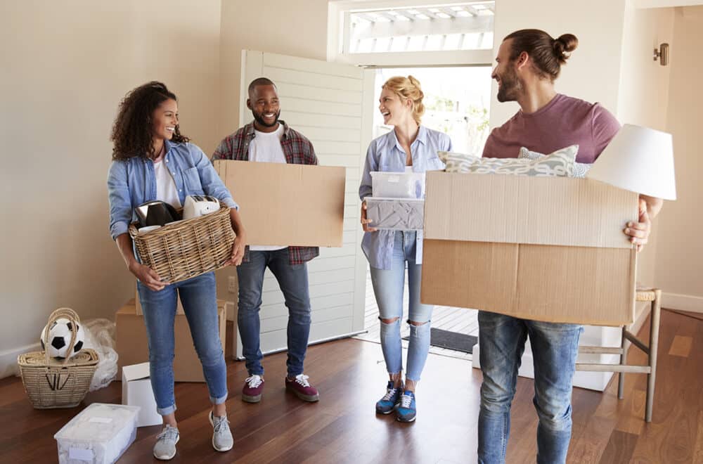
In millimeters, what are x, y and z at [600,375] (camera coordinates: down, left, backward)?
(739, -1283, -3318)

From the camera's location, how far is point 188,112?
440 cm

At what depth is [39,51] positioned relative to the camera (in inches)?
132

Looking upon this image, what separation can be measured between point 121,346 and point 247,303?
71 centimetres

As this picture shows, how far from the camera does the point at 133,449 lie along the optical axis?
8.29ft

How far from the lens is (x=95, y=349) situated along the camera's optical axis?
10.7 feet

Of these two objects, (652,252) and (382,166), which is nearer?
(382,166)

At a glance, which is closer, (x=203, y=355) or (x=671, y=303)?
(x=203, y=355)

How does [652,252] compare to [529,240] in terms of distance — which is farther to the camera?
[652,252]

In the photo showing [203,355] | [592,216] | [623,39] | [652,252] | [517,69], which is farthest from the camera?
[652,252]

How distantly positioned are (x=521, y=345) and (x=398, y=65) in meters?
2.63

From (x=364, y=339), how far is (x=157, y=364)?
78.3 inches

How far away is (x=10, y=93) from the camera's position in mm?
3230

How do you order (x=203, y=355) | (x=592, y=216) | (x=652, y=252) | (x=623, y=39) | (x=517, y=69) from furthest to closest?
(x=652, y=252), (x=623, y=39), (x=203, y=355), (x=517, y=69), (x=592, y=216)

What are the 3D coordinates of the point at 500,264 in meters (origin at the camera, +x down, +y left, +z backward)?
(0.08, -0.37, -1.59)

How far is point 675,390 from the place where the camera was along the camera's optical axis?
3.42 meters

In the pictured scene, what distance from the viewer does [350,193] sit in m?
4.12

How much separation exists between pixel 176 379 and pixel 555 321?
228 centimetres

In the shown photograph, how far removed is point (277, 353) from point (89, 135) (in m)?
1.67

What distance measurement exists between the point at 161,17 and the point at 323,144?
1355 mm

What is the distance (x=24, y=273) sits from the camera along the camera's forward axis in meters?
3.39

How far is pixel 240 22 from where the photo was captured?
4484 mm

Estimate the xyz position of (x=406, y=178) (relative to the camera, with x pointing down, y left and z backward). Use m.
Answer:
(-0.22, -0.22, -2.61)
